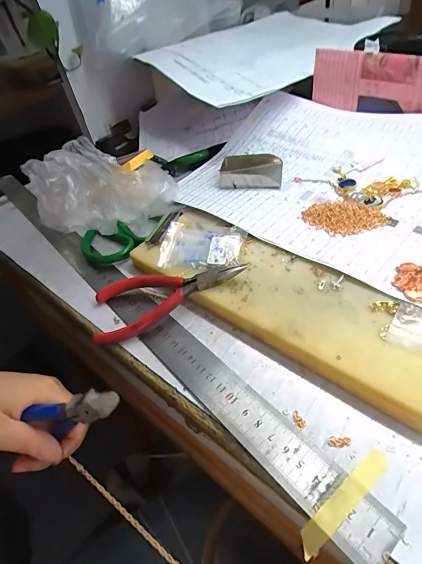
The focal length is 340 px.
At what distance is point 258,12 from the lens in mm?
586

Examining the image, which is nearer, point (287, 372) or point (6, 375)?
point (287, 372)

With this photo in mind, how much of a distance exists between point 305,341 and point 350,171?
20.8cm

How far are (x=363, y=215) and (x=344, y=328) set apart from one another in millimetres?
119

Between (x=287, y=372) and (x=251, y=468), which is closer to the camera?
(x=251, y=468)

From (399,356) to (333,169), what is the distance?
0.218m

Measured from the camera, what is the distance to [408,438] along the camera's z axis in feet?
0.598

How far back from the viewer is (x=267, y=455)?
0.607 feet

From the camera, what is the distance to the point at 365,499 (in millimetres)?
165

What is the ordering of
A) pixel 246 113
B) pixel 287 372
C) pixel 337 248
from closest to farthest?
pixel 287 372
pixel 337 248
pixel 246 113

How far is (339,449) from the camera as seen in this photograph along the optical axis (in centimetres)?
18.3

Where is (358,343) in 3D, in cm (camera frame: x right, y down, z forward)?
(8.9, 3.7, 20.7)

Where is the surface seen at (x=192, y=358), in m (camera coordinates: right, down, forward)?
(-0.013, 0.053, 0.237)

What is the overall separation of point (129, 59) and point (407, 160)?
38.4cm

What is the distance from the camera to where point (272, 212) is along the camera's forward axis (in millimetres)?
312

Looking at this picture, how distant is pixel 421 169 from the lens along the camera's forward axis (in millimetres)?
314

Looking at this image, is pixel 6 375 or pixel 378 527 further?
pixel 6 375

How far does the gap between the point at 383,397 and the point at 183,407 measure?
11.7cm

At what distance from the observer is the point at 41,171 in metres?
0.302

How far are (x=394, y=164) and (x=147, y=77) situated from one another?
1.183 feet

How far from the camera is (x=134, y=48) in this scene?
48.1cm

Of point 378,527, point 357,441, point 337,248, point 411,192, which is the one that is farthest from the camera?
point 411,192

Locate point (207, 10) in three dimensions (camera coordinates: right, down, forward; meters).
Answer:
(-0.005, -0.397, 0.502)
